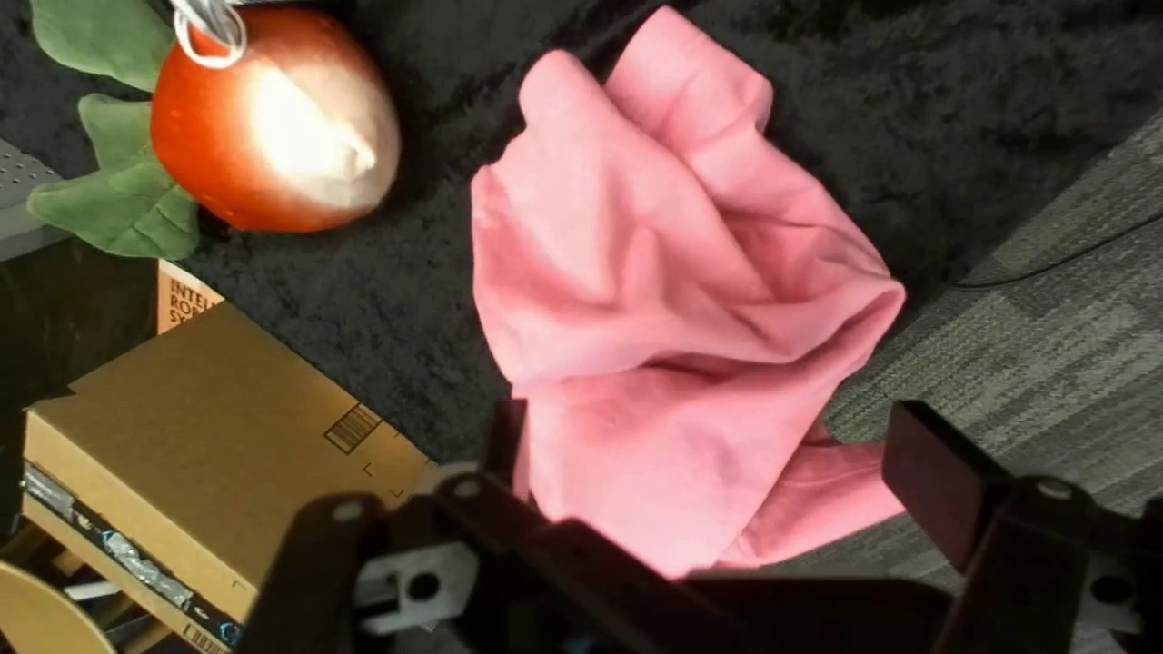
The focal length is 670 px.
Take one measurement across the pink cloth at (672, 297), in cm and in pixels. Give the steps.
Real size ≈ 12.5 cm
Edges: (491, 350), (867, 241)
Size in the image = √((867 - 491)² + (350 - 241)²) = 391 px
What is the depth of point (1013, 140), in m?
0.204
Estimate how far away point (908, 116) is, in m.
0.211
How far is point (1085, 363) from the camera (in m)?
1.092
